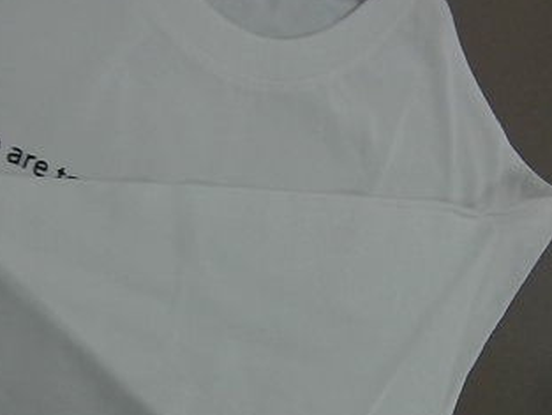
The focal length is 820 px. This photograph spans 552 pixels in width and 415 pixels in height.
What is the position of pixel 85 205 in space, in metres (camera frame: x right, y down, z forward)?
(-0.080, -0.001, 0.344)

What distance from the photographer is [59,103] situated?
1.121 feet

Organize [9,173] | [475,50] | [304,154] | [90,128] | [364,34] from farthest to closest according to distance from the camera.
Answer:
1. [475,50]
2. [364,34]
3. [304,154]
4. [90,128]
5. [9,173]

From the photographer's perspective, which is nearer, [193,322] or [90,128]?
[90,128]

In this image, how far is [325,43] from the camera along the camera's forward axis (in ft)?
1.428

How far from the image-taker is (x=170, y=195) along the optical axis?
0.370 metres

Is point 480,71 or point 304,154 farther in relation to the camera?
point 480,71

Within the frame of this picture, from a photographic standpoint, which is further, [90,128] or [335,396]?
[335,396]

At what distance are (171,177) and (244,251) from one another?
0.051m

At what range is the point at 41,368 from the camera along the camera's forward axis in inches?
9.13

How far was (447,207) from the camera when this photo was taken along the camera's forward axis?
499 millimetres

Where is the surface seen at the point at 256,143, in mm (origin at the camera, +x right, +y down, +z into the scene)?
(-10, -31, 407)

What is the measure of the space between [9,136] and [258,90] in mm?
130

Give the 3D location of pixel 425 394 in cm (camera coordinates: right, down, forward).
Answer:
(8.9, 11.1, 48.4)

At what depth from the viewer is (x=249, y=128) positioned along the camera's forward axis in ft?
1.329

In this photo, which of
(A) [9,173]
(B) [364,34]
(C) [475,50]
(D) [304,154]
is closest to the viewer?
(A) [9,173]

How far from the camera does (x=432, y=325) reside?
49.2 centimetres

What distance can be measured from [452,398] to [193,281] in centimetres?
20.9

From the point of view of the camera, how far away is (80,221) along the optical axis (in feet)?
1.124

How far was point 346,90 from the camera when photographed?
44.6cm

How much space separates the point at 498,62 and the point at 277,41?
18.3 centimetres

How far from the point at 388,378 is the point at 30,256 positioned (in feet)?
0.746

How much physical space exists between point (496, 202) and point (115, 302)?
0.278m
